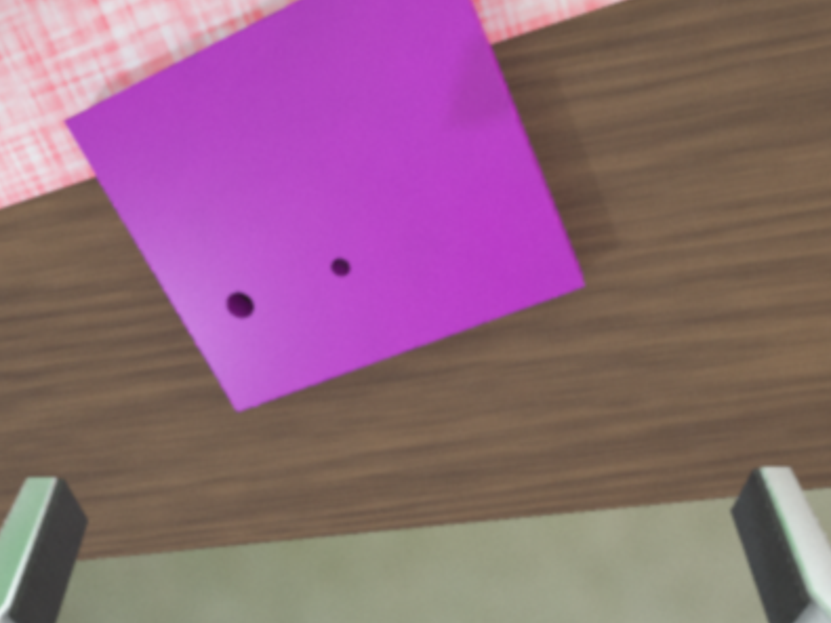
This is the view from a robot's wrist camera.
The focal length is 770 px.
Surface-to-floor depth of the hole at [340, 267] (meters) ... 0.006
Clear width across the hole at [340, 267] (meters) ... 0.005
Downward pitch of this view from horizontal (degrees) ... 65
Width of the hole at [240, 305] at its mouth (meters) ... 0.007
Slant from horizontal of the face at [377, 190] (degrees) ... 0
